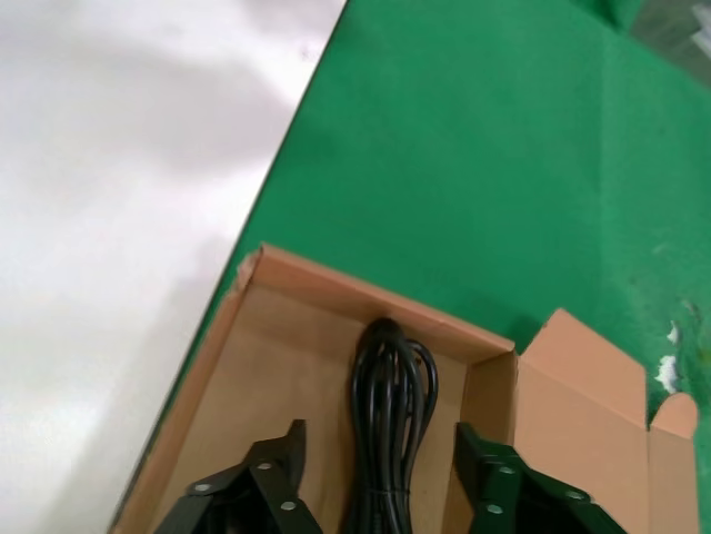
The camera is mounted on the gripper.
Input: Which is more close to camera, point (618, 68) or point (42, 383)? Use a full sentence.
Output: Of point (618, 68) and point (42, 383), the lower depth value goes to point (42, 383).
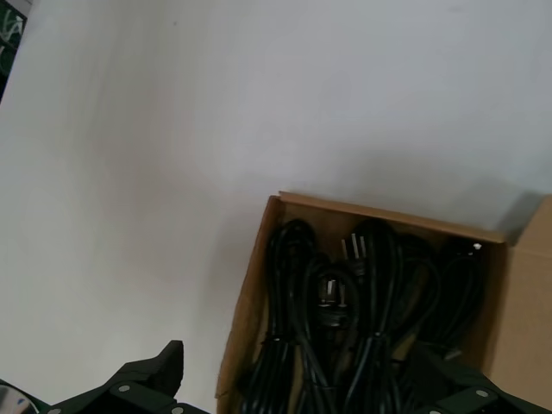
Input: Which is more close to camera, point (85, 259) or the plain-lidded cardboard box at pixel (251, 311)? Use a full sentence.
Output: Of point (85, 259) and the plain-lidded cardboard box at pixel (251, 311), the lower depth value goes to the plain-lidded cardboard box at pixel (251, 311).
